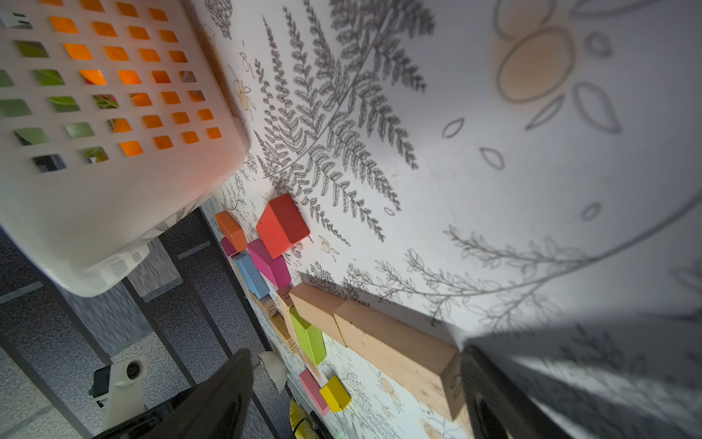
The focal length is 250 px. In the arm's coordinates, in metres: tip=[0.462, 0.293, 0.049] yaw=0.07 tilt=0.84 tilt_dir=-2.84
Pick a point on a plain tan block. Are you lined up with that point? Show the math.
Plain tan block: pixel (418, 360)
Going straight down, the gripper lands at: (411, 306)
Offset right in the image ≈ 0.014 m
Offset up in the image ≈ -0.009 m
Image right, in the arm's axes = (cos(yaw), sin(yaw)) = (cos(0.07), sin(0.07)) = (0.998, 0.070)
Image up, in the arm's axes = (-sin(yaw), cos(yaw)) = (-0.070, 0.998)
Move = offset right × image right + offset up × image up = 0.014 × (0.998, 0.070) + (-0.009) × (-0.070, 0.998) = (0.015, -0.008) m
New position = tip + move = (0.462, 0.293) + (0.015, -0.008) = (0.477, 0.285) m
Distance to move = √(0.015² + (-0.008)²) = 0.017 m
Lined up (within 0.02 m)? 0.017 < 0.02, so yes
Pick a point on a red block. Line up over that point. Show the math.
Red block: pixel (281, 226)
Going straight down, the gripper lands at: (411, 306)
Offset right in the image ≈ -0.088 m
Offset up in the image ≈ 0.002 m
Image right, in the arm's axes = (cos(yaw), sin(yaw)) = (cos(0.07), sin(0.07)) = (0.998, 0.070)
Image up, in the arm's axes = (-sin(yaw), cos(yaw)) = (-0.070, 0.998)
Move = offset right × image right + offset up × image up = -0.088 × (0.998, 0.070) + 0.002 × (-0.070, 0.998) = (-0.088, -0.004) m
New position = tip + move = (0.462, 0.293) + (-0.088, -0.004) = (0.374, 0.289) m
Distance to move = √((-0.088)² + (-0.004)²) = 0.088 m
Lined up before moving (within 0.02 m)? 0.088 ≥ 0.02, so no
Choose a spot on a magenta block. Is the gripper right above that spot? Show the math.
Magenta block: pixel (271, 267)
Going straight down, the gripper lands at: (411, 306)
Offset right in the image ≈ -0.137 m
Offset up in the image ≈ -0.072 m (measured in the arm's xy plane; from this camera angle, the point appears above the landing spot)
Image right, in the arm's axes = (cos(yaw), sin(yaw)) = (cos(0.07), sin(0.07)) = (0.998, 0.070)
Image up, in the arm's axes = (-sin(yaw), cos(yaw)) = (-0.070, 0.998)
Move = offset right × image right + offset up × image up = -0.137 × (0.998, 0.070) + (-0.072) × (-0.070, 0.998) = (-0.132, -0.081) m
New position = tip + move = (0.462, 0.293) + (-0.132, -0.081) = (0.330, 0.212) m
Distance to move = √((-0.132)² + (-0.081)²) = 0.155 m
Lined up (within 0.02 m)? 0.155 ≥ 0.02, so no
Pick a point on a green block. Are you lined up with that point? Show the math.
Green block: pixel (310, 343)
Going straight down, the gripper lands at: (411, 306)
Offset right in the image ≈ -0.088 m
Offset up in the image ≈ -0.133 m
Image right, in the arm's axes = (cos(yaw), sin(yaw)) = (cos(0.07), sin(0.07)) = (0.998, 0.070)
Image up, in the arm's axes = (-sin(yaw), cos(yaw)) = (-0.070, 0.998)
Move = offset right × image right + offset up × image up = -0.088 × (0.998, 0.070) + (-0.133) × (-0.070, 0.998) = (-0.079, -0.139) m
New position = tip + move = (0.462, 0.293) + (-0.079, -0.139) = (0.383, 0.154) m
Distance to move = √((-0.079)² + (-0.139)²) = 0.160 m
Lined up (within 0.02 m)? 0.160 ≥ 0.02, so no
